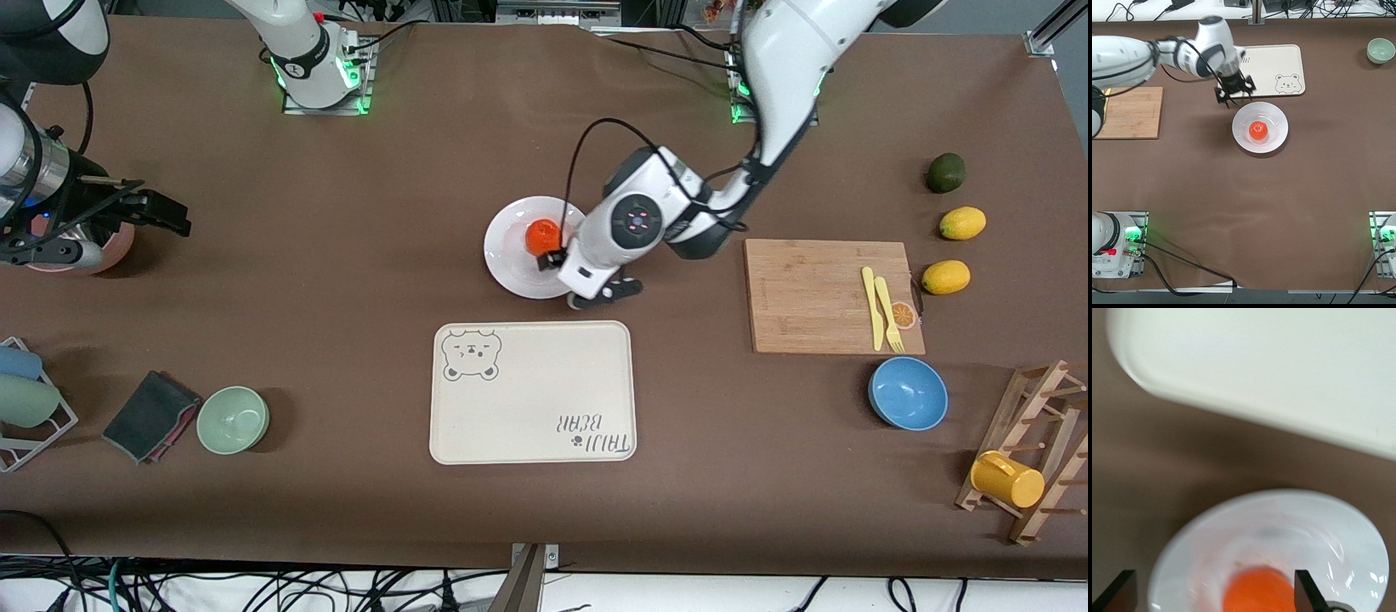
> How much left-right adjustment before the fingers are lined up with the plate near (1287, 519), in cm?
Right by 6.1 cm
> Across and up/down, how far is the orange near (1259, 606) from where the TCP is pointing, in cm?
Right by 3.4 cm, down by 5.8 cm
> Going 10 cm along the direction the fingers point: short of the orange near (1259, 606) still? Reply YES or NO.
NO
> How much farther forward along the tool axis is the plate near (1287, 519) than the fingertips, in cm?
8.8 cm
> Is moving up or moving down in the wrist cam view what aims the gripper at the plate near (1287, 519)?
Up
